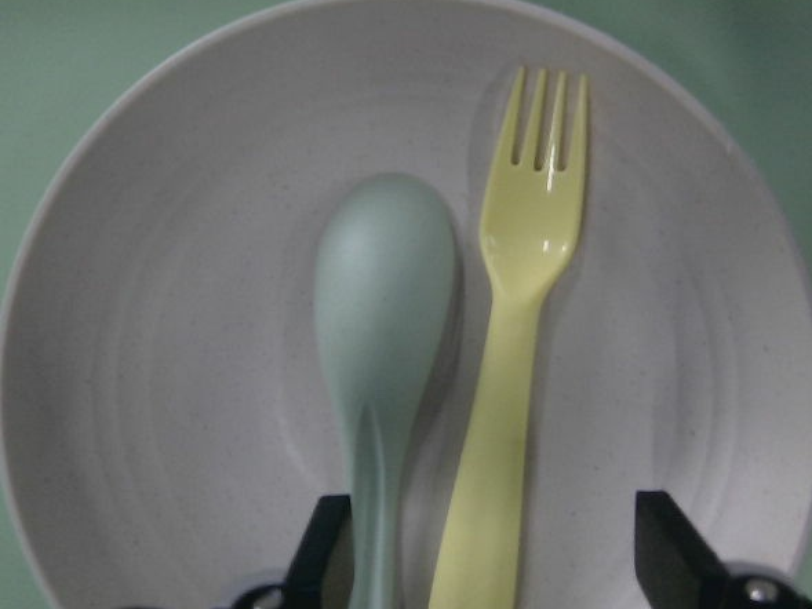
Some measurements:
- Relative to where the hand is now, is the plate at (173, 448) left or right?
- Left
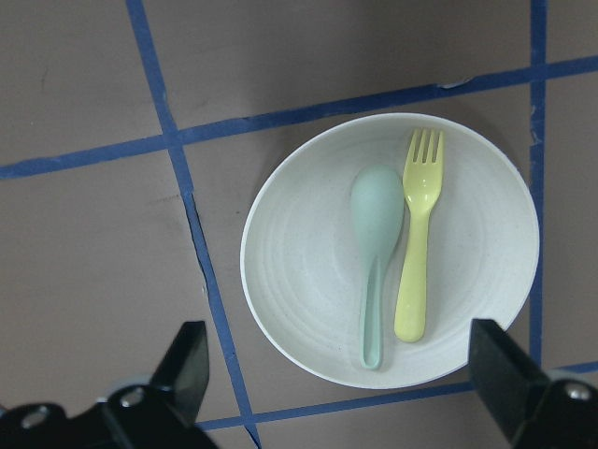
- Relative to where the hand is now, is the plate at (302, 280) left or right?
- Left
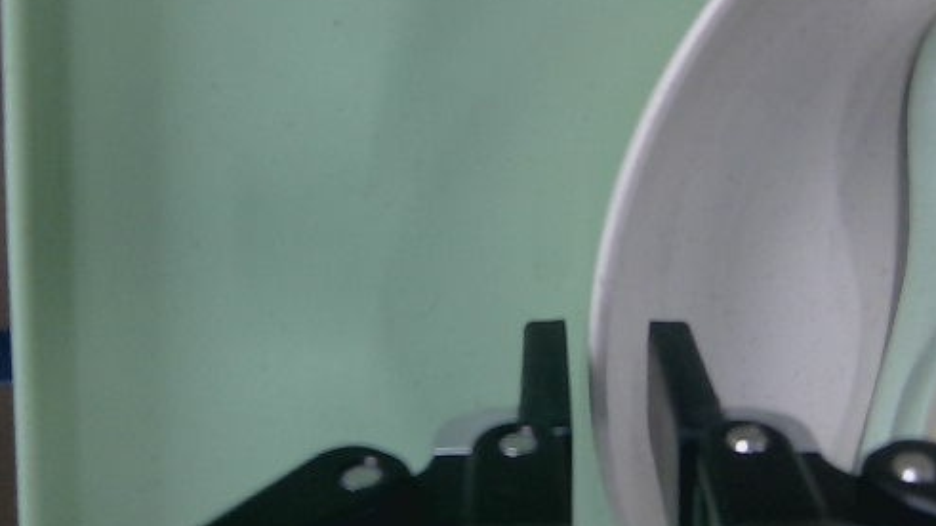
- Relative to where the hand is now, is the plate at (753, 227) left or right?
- Right
